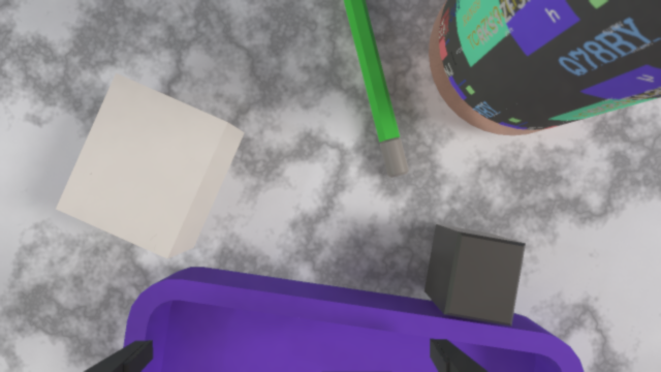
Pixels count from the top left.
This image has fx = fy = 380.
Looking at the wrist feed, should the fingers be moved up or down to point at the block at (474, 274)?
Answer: up
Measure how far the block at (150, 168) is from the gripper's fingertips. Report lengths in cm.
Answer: 7.5
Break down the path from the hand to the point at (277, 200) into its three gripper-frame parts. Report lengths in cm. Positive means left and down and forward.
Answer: [0.9, -4.3, 3.6]
